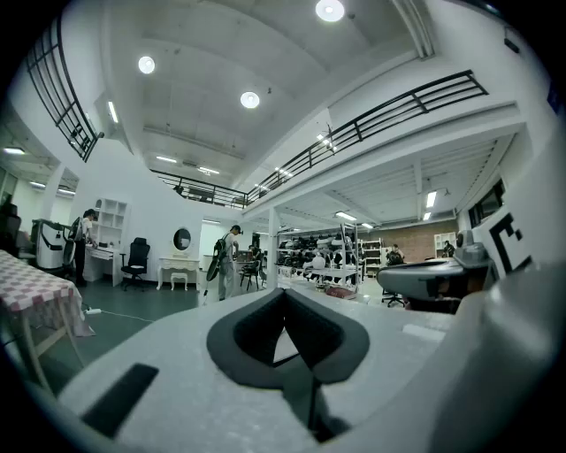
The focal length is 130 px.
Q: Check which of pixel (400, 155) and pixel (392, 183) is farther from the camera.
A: pixel (392, 183)
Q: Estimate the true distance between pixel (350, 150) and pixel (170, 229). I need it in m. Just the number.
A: 4.40
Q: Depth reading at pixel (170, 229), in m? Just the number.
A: 2.87
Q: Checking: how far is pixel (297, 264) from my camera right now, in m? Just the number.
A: 2.94
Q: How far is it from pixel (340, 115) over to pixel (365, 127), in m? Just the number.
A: 1.12
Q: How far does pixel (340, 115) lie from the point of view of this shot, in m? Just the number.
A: 2.74
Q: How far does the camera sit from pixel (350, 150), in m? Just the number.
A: 1.98
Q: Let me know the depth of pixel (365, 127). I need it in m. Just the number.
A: 2.07
